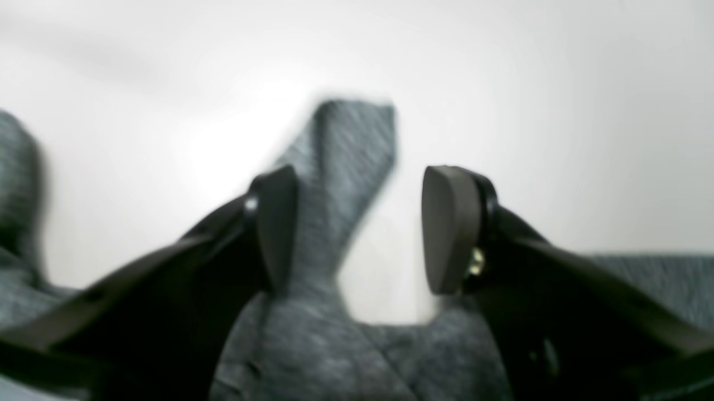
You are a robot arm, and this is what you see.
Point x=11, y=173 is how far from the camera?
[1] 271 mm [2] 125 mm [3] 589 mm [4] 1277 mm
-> [2] 125 mm
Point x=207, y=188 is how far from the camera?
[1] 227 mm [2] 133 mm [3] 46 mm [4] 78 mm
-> [2] 133 mm
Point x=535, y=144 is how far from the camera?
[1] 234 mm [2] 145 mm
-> [2] 145 mm
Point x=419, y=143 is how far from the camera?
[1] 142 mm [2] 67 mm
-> [1] 142 mm
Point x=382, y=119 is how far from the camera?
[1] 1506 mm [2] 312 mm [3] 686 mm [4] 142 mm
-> [4] 142 mm
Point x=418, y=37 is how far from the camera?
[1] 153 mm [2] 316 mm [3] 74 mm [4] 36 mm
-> [1] 153 mm
